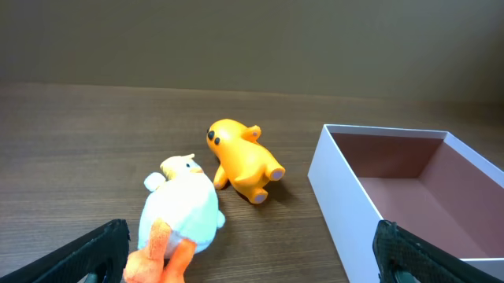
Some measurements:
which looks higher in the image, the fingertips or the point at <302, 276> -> The fingertips.
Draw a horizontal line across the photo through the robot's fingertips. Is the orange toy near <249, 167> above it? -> Yes.
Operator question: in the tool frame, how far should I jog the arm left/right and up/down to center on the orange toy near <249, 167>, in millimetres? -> Left 4 millimetres and down 90 millimetres.
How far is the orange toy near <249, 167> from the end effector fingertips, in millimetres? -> 211 millimetres.
